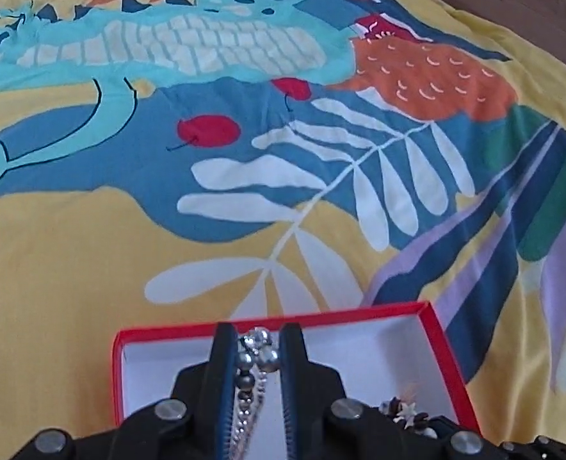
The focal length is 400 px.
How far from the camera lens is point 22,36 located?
44.4 cm

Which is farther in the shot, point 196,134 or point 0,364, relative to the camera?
point 196,134

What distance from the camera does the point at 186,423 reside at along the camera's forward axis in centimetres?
7.1

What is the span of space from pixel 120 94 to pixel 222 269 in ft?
0.81

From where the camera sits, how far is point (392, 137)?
437 millimetres

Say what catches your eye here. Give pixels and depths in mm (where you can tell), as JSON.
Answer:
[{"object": "yellow dinosaur bedspread", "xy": [9, 274], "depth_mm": 227}, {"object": "red box", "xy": [392, 357], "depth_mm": 262}, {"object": "silver chain necklace", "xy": [242, 447]}]

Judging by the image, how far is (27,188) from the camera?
10.87 inches

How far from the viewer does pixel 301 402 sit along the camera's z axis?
3.24 inches

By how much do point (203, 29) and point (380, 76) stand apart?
27.4cm

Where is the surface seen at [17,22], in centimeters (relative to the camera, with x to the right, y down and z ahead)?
(-43.2, -34.6, 47.3)

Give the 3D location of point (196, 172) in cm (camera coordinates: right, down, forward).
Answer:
(-7.5, -5.0, 33.3)

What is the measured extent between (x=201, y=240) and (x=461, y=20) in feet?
2.35

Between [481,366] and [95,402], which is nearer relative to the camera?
[95,402]

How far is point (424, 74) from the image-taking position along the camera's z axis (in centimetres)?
50.2

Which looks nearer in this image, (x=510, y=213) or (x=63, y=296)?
(x=63, y=296)

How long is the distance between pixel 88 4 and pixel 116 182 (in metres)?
0.49

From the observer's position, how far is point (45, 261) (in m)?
0.24

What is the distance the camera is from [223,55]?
0.49 metres
